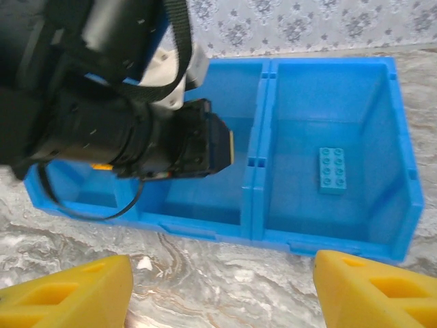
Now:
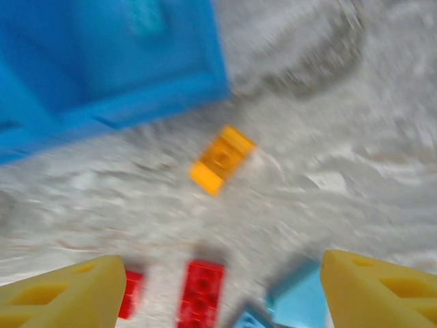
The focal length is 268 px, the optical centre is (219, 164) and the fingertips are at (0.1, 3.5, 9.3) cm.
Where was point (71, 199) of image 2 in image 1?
[228, 285]
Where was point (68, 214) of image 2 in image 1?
[222, 296]
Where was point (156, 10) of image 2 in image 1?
[343, 177]
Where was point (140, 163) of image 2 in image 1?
[293, 284]
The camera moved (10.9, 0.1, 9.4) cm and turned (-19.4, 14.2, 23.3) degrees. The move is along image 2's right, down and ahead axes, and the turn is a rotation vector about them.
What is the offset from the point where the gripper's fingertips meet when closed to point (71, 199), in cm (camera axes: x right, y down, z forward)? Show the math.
Same point in image 1: (228, 285)
Lens distortion: small
Without the rotation = (228, 285) rotated by (19.4, -14.2, -23.3) degrees = (190, 190)
Shift in x = 190 − 71 = 119 px
Pixels from centre = 190 − 219 = -29 px
Depth = (focal length × move right − pixels from centre × move ahead) / shift = (268 × 10.9 − (-29) × 9.4) / 119 = (2921.2 − (-272.6)) / 119 = 3193.8 / 119 = 26.8 cm
Right of the camera ≈ -15.0 cm
Down from the camera ≈ 3.6 cm
Offset = (right, down, depth) − fingertips = (-15.0, 3.6, 26.8) − (0.1, 3.5, 9.3) = (-15.1, 0.1, 17.5) cm
Between the fingers? no
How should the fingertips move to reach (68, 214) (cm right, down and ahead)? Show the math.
Same point in image 1: (222, 296)
Lens distortion: small
Without the rotation = (222, 296) rotated by (19.4, -14.2, -23.3) degrees = (189, 201)
Shift in x = 189 − 68 = 121 px
Pixels from centre = 189 − 219 = -30 px
Depth = (focal length × move right − pixels from centre × move ahead) / shift = (268 × 10.9 − (-30) × 9.4) / 121 = (2921.2 − (-282)) / 121 = 3203.2 / 121 = 26.5 cm
Right of the camera ≈ -15.2 cm
Down from the camera ≈ 5.0 cm
Offset = (right, down, depth) − fingertips = (-15.2, 5.0, 26.5) − (0.1, 3.5, 9.3) = (-15.3, 1.5, 17.2) cm
Between the fingers? no
